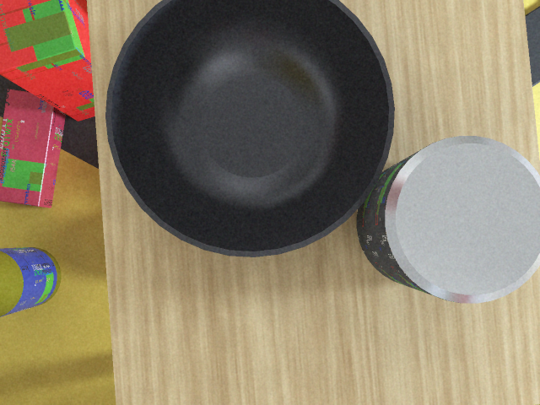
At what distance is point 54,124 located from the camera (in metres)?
0.72

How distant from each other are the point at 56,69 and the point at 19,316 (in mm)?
304

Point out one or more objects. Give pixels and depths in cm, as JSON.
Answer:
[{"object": "can", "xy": [456, 220], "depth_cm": 30.8}, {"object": "box", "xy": [29, 149], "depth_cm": 71.2}]

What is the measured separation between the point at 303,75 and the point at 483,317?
17.7cm

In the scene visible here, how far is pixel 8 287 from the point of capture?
0.61 m

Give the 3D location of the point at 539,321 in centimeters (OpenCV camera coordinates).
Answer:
(15.8, 6.9, 41.6)

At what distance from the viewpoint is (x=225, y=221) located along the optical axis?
39.7 centimetres

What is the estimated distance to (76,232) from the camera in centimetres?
75.1

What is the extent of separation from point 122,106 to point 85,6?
0.30m

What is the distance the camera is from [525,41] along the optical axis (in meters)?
0.42

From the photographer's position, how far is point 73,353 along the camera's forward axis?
0.74m

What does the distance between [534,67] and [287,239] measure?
489 millimetres

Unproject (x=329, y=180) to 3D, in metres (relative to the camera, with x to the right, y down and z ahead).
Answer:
(0.034, -0.013, 0.401)

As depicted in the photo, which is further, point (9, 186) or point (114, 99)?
point (9, 186)

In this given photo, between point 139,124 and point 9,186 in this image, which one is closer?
point 139,124

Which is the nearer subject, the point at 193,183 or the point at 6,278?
the point at 193,183

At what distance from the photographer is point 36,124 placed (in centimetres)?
71.3

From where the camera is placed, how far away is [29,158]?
712 millimetres
